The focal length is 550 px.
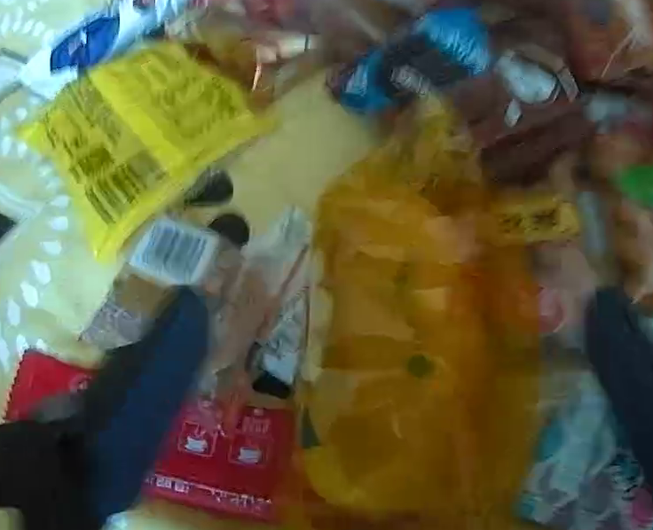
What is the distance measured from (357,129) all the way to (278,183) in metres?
0.035

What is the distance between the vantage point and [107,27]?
0.728ft

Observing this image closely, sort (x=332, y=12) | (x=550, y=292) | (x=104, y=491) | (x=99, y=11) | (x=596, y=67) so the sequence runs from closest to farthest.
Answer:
1. (x=104, y=491)
2. (x=550, y=292)
3. (x=596, y=67)
4. (x=332, y=12)
5. (x=99, y=11)

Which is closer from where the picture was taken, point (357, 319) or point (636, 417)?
point (636, 417)

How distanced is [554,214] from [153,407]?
0.385ft

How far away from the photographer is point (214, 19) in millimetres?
209

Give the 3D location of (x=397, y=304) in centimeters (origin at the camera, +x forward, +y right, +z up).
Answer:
(14.2, 1.8, -1.0)

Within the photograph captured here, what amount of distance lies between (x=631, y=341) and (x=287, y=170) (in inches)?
5.07

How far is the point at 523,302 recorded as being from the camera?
0.137m

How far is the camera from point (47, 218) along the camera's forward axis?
185 mm

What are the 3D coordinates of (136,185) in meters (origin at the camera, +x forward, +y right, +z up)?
(0.169, -0.063, 0.024)

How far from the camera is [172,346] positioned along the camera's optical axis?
0.313 feet

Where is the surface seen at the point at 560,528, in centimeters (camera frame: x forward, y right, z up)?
(11.2, 5.3, -6.7)

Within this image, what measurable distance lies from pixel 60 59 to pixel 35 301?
4.63 inches

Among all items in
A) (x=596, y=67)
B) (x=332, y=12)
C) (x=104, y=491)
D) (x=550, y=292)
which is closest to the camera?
(x=104, y=491)

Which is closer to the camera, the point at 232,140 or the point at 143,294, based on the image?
the point at 143,294

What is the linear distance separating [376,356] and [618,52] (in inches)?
4.91

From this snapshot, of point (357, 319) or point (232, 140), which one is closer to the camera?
point (357, 319)

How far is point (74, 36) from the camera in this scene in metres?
0.219

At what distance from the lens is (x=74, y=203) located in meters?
0.171

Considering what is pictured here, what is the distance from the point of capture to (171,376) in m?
0.095

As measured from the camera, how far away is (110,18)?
223 mm

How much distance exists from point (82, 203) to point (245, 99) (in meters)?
0.069
